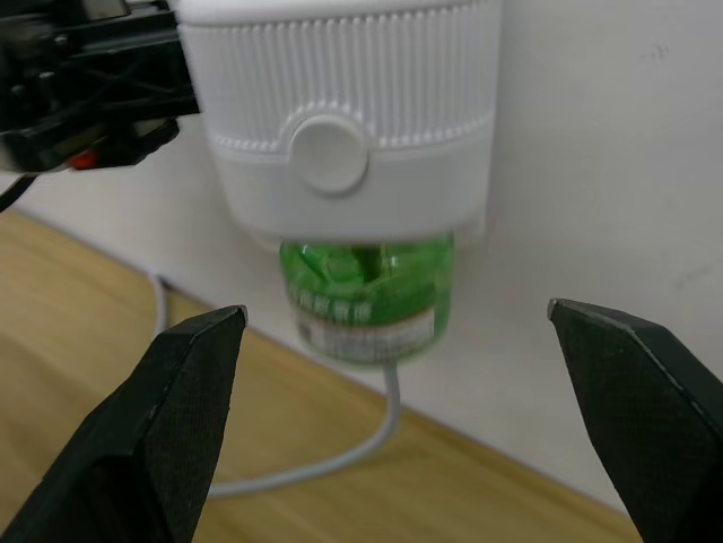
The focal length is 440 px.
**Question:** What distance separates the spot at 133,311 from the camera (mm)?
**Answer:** ~361 mm.

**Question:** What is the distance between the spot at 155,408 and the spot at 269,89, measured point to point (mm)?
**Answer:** ~62 mm.

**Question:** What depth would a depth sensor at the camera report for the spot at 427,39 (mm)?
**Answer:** ~83 mm.

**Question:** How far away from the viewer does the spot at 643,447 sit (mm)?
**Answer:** ~70 mm.

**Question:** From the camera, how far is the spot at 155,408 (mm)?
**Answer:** ~62 mm.

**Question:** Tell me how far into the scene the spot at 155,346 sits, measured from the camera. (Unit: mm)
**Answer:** ~76 mm.

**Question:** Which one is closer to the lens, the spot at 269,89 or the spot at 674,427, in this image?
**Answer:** The spot at 674,427.

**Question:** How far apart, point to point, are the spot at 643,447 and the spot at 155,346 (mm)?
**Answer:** ~82 mm.

